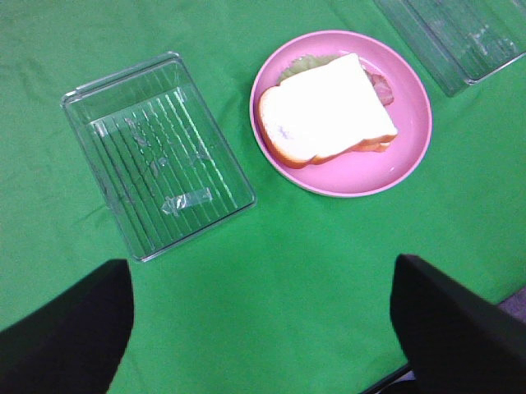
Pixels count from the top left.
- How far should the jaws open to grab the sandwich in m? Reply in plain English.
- About 0.107m, judging by the image.
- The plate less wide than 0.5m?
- Yep
